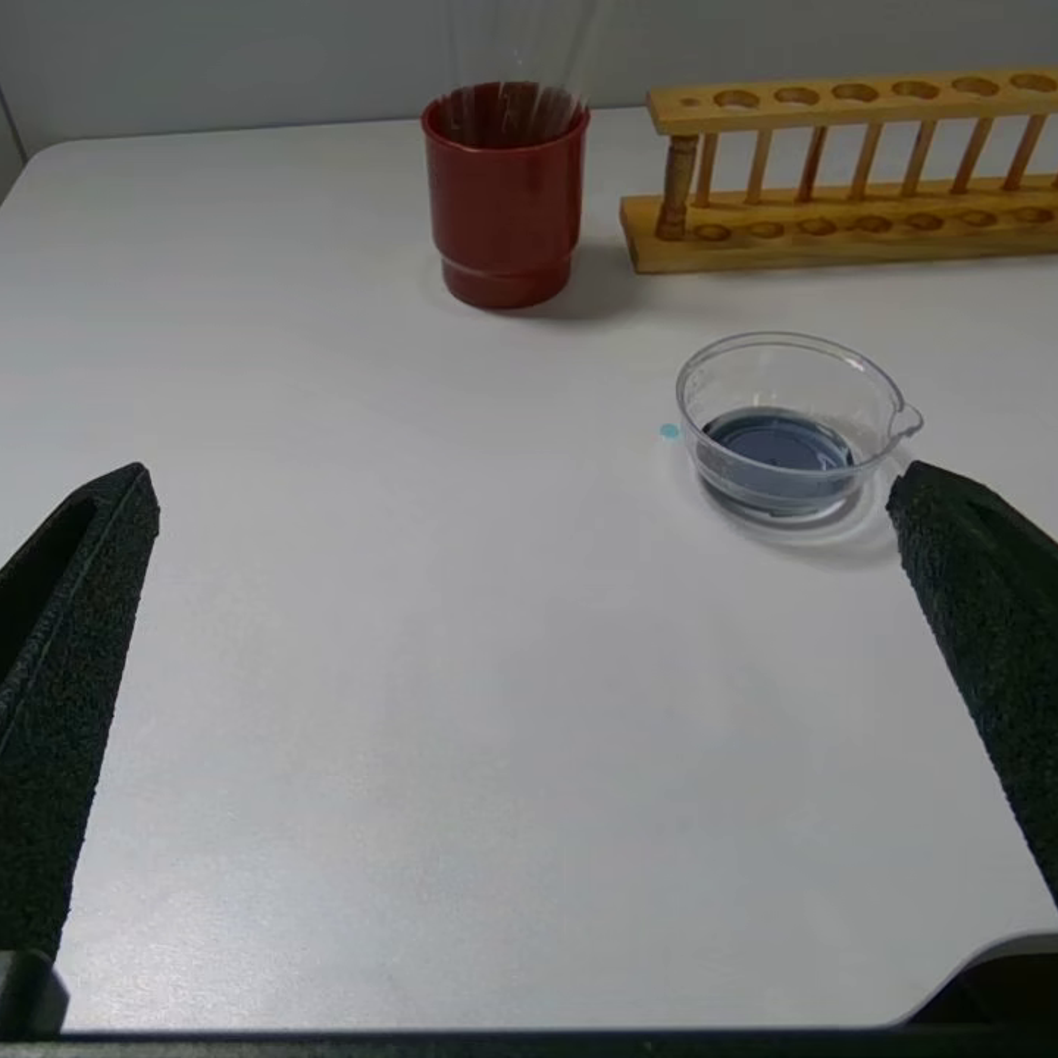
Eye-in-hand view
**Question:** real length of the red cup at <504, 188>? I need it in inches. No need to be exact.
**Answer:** ~4 in.

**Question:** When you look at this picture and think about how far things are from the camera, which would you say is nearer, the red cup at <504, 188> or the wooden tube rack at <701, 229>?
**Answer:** The red cup.

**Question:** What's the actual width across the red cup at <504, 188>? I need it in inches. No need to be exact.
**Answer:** ~3 in.

